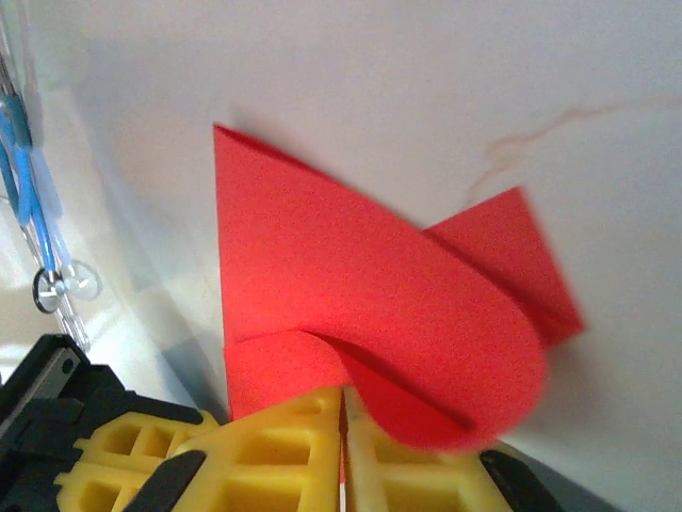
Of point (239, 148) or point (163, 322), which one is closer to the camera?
point (239, 148)

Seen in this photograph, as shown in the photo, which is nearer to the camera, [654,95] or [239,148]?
[654,95]

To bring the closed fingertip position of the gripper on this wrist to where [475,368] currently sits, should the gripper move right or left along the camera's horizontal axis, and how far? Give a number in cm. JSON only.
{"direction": "right", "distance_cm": 2.0}

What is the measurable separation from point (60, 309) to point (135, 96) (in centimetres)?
44.1

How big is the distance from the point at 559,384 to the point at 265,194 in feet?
0.21

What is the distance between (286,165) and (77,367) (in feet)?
0.50

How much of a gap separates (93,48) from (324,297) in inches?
5.29

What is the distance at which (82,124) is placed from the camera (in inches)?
7.53

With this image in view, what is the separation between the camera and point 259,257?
0.10m

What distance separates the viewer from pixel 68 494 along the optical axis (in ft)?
0.41

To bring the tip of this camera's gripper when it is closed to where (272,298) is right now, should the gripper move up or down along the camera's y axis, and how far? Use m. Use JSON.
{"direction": "up", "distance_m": 0.023}

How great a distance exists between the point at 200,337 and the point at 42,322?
62.7 centimetres

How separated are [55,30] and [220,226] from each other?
14.2cm

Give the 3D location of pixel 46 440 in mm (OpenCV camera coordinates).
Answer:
(-95, 60, 135)

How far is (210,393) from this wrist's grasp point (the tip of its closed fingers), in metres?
0.10

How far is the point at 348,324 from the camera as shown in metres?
0.09

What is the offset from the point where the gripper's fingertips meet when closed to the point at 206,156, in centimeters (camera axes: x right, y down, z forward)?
(-3.7, -6.0, 1.7)

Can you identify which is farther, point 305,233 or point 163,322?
point 163,322

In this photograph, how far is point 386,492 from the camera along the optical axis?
57 millimetres

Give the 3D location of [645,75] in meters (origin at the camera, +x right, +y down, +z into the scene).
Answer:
(0.029, -0.017, 0.040)

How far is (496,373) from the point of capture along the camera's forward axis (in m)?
0.06

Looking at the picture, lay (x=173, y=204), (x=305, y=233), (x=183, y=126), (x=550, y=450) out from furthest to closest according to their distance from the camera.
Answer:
(x=173, y=204), (x=183, y=126), (x=305, y=233), (x=550, y=450)

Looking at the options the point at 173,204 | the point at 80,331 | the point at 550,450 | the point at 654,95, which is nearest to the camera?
the point at 654,95

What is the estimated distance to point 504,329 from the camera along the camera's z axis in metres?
0.06

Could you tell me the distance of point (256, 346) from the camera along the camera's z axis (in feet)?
0.38

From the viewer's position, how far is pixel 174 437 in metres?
0.14

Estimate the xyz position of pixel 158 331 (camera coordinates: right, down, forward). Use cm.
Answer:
(-8.7, 3.6, 20.1)
